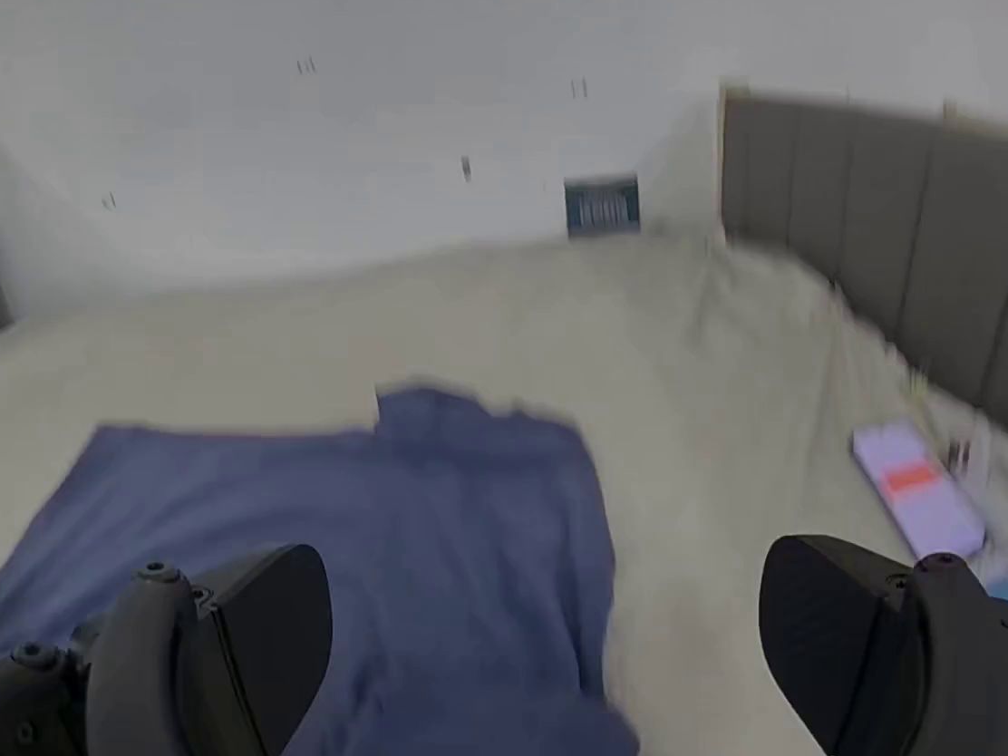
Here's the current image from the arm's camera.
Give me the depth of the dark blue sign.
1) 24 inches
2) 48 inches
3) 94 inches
2
